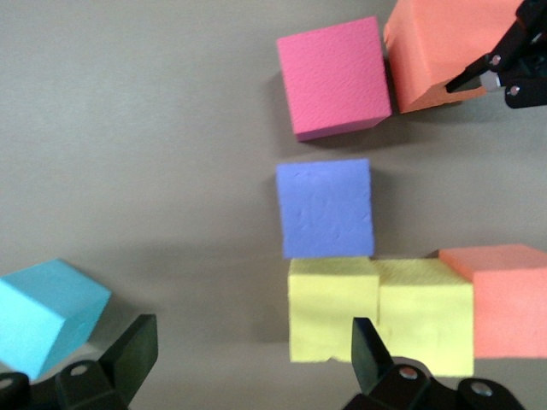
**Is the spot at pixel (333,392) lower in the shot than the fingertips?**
yes

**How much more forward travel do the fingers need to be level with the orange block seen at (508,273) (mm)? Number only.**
44

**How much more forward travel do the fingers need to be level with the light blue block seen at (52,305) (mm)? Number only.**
81

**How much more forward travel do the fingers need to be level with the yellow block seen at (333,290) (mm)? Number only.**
52

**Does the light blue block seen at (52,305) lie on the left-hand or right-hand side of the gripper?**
left

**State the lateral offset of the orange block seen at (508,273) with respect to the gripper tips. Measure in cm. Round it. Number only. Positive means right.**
+16

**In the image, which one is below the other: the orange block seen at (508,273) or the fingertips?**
the fingertips

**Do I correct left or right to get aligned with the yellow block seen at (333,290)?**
right

